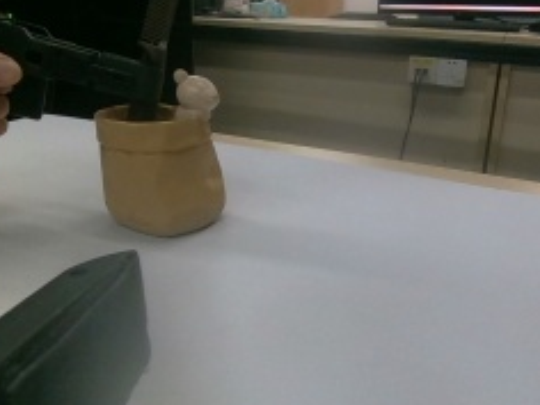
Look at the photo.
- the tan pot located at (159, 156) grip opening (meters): 0.074
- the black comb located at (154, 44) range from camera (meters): 0.327
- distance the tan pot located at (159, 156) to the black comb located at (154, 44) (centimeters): 7.7
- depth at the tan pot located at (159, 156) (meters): 0.317
